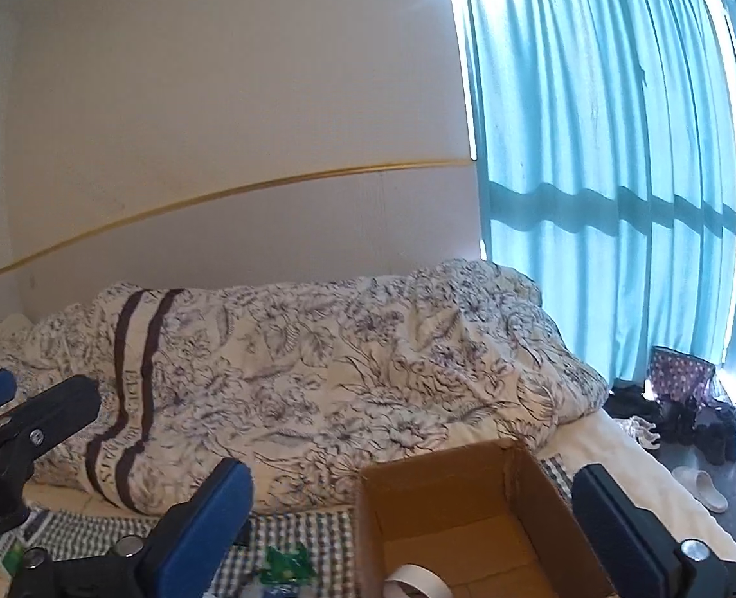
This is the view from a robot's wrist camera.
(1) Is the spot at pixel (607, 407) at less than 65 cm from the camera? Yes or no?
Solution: no
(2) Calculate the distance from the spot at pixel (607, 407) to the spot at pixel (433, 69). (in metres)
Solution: Estimated: 1.630 m.
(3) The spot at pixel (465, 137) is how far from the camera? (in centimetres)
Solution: Roughly 128.8 cm from the viewpoint.
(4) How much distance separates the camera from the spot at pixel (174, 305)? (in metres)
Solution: Maybe 1.002 m.
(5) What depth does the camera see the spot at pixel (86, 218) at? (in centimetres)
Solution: Depth: 130.4 cm.
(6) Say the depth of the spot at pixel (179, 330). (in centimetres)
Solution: Close to 92.7 cm.
